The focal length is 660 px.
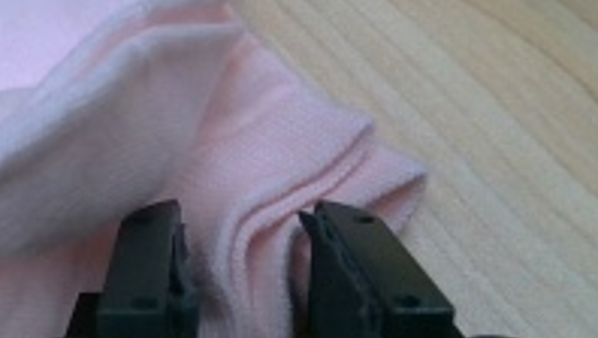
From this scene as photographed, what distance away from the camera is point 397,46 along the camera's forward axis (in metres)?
0.144

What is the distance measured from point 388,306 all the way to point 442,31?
9.1 centimetres

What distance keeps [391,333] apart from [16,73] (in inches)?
2.61

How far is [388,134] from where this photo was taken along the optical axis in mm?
133

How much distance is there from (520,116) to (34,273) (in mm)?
98

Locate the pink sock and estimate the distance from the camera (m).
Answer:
(52, 152), 0.074 m

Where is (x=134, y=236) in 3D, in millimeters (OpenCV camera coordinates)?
(-21, 9, 81)

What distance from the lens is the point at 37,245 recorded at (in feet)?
0.260

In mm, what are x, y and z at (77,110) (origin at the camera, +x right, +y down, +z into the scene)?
(-26, -7, 74)

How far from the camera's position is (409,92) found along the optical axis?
0.139 meters

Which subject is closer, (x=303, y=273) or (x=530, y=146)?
(x=303, y=273)

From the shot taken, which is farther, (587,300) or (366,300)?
(587,300)

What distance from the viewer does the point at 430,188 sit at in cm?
12.7

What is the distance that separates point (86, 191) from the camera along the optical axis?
81 millimetres

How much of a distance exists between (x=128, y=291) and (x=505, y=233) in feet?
0.258

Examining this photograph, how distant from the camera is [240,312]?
0.294 ft

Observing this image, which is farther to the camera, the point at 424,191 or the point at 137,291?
the point at 424,191

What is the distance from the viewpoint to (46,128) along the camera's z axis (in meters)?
0.072
